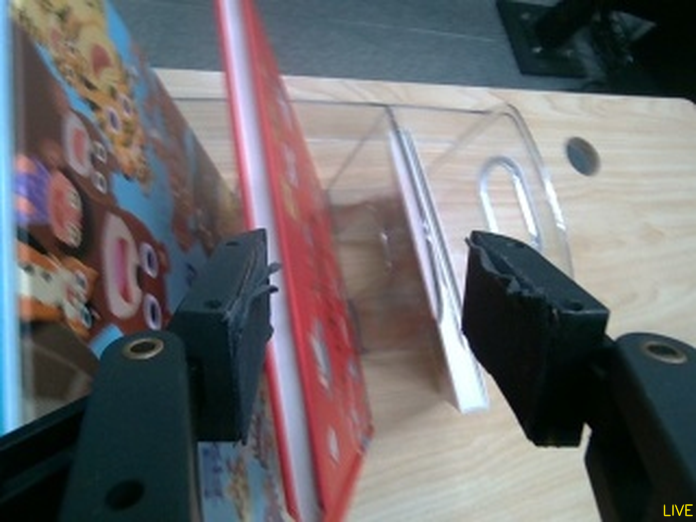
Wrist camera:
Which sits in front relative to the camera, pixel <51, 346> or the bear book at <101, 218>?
Pixel <51, 346>.
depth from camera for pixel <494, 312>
3.6 in.
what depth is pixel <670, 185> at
23.4 in.
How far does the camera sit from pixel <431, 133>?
13.5 in.
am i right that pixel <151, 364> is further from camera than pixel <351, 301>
No.
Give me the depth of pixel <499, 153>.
13.2 in.
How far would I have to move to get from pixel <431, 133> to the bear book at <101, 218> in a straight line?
10.4 in.
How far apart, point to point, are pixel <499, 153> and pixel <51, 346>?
12.1 in.
